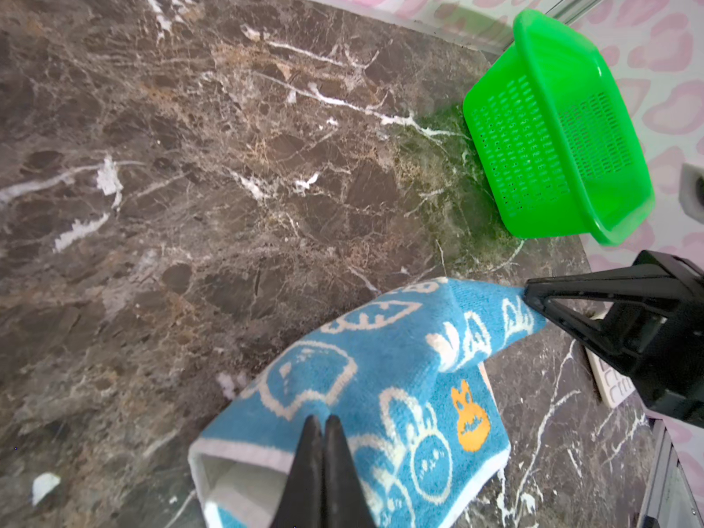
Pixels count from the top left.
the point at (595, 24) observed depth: 56 cm
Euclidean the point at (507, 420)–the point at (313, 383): 30 cm
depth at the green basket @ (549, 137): 34 cm
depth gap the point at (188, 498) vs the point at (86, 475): 2 cm
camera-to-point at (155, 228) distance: 16 cm
